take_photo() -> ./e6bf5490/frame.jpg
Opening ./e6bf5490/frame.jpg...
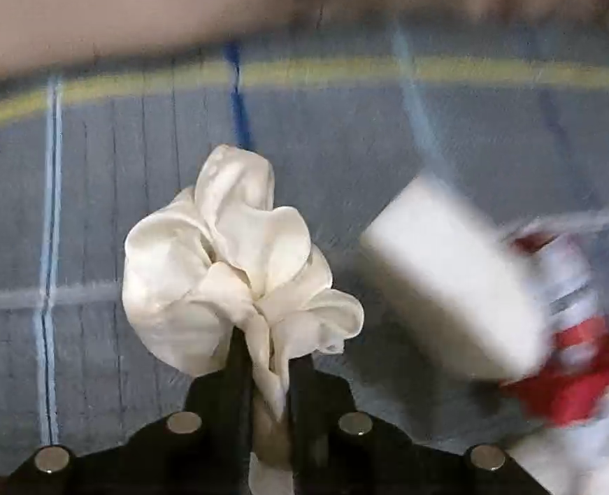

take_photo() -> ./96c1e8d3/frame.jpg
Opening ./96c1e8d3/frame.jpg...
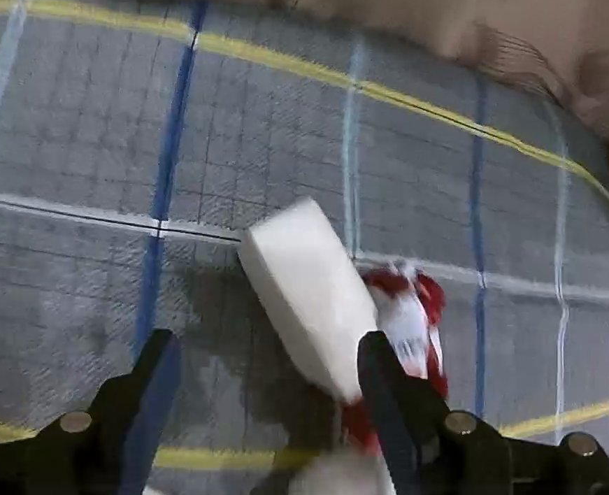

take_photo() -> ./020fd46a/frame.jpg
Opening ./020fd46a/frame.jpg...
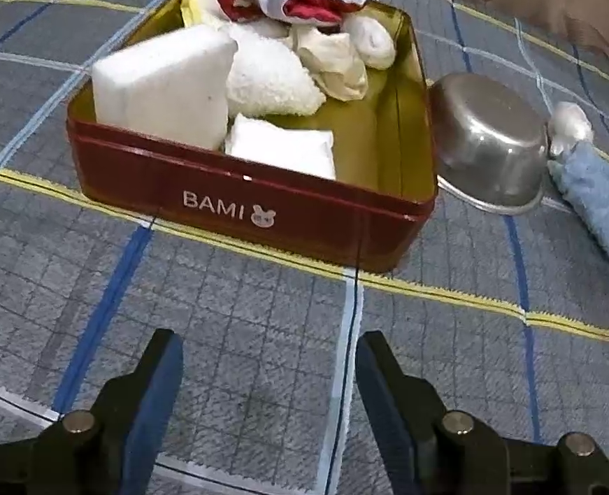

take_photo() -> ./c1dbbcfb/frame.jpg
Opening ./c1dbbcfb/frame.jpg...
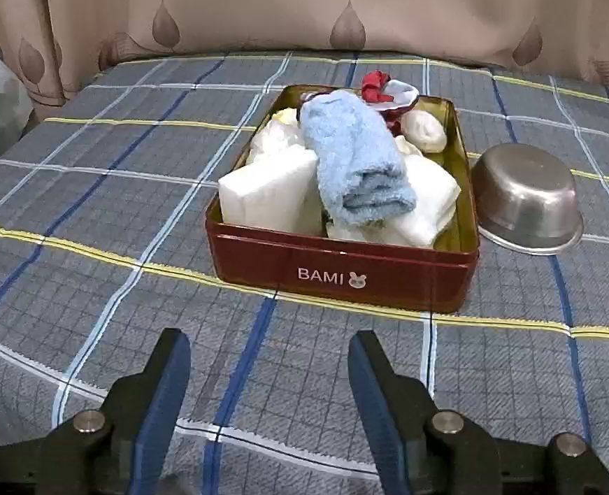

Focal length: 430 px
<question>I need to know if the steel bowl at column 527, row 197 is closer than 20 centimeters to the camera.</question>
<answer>No.</answer>
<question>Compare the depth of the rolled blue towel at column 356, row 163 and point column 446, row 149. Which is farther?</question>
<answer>Point column 446, row 149.</answer>
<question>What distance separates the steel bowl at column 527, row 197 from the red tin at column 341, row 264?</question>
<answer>17 centimeters.</answer>
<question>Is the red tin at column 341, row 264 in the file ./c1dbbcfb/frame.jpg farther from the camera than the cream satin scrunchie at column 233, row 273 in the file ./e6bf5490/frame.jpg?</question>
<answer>Yes.</answer>
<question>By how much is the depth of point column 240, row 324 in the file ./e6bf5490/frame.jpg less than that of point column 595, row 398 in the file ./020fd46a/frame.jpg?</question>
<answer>9 centimeters.</answer>
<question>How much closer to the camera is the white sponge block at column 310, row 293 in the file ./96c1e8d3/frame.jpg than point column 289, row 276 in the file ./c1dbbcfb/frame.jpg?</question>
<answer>12 centimeters.</answer>
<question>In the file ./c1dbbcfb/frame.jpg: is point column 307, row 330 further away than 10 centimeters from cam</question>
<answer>Yes.</answer>
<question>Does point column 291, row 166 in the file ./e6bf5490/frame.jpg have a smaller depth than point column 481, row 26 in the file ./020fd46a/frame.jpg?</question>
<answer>Yes.</answer>
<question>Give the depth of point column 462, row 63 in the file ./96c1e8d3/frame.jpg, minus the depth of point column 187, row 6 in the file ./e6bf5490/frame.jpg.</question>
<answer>10 centimeters.</answer>
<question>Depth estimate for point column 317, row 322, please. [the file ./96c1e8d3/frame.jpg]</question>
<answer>15 centimeters.</answer>
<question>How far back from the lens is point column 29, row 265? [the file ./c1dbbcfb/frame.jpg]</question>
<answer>30 centimeters.</answer>
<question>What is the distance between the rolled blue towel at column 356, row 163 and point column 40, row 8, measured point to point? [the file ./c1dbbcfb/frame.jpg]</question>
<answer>63 centimeters.</answer>
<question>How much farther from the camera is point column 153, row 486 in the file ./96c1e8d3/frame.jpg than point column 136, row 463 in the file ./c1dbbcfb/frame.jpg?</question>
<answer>10 centimeters.</answer>
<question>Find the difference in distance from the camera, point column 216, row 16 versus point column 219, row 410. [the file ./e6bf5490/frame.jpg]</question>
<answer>11 centimeters.</answer>
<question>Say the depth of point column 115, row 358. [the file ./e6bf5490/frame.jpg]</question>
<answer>16 centimeters.</answer>
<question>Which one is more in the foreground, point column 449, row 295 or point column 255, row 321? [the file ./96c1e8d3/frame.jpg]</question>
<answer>Point column 255, row 321.</answer>
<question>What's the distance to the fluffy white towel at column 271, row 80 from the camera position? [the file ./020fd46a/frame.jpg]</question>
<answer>23 centimeters.</answer>
